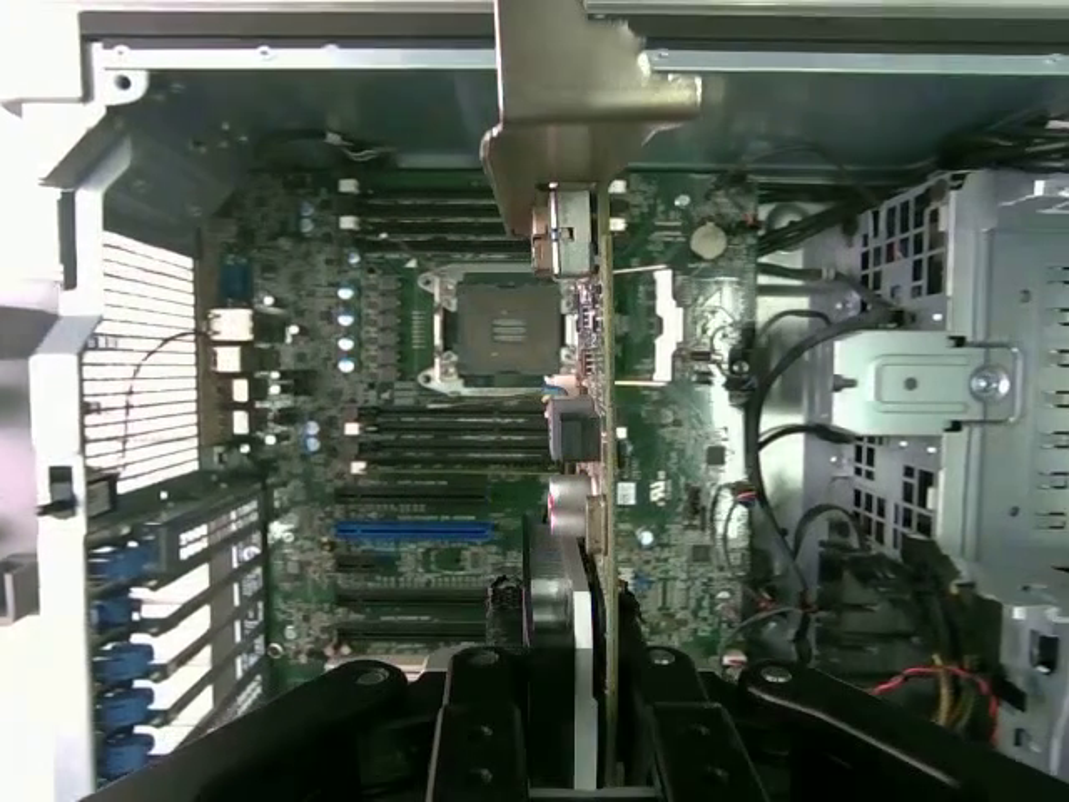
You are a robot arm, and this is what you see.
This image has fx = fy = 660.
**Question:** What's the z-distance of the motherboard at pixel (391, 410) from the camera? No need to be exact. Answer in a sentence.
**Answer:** Its depth is about 0.38m.

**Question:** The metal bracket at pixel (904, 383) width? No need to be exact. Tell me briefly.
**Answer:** 0.05m, roughly.

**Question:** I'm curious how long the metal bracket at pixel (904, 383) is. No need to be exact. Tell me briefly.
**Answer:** Somewhere around 0.09m.

